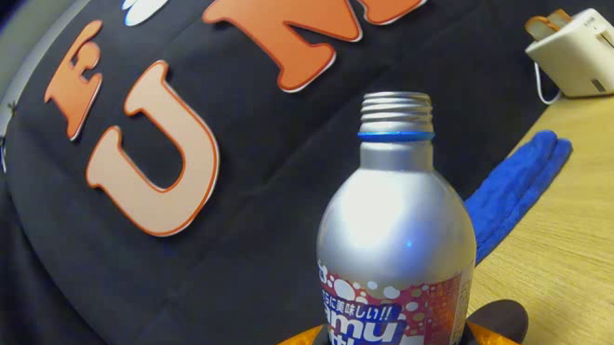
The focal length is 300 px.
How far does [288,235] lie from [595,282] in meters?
0.44

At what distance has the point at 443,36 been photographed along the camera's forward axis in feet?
1.47

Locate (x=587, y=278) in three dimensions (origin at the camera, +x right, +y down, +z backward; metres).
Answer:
(0.201, 0.086, -0.131)

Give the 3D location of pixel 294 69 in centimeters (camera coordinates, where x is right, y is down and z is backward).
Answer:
(-2.9, -19.6, -47.6)

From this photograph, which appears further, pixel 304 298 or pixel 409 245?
pixel 304 298

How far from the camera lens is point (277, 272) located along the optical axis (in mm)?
492

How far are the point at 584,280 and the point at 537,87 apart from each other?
1.589 ft

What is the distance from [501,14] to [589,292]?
0.57 metres

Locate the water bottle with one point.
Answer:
[394, 256]

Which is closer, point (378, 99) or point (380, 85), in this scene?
point (378, 99)

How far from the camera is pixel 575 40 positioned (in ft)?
0.83

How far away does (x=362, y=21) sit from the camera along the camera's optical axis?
46.5cm

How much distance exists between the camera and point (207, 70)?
495 mm

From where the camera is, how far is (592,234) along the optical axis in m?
0.16

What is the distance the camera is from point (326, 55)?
47.4 cm

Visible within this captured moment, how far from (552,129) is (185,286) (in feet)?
2.41

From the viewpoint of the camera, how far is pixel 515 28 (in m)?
0.41

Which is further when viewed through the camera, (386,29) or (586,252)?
(386,29)
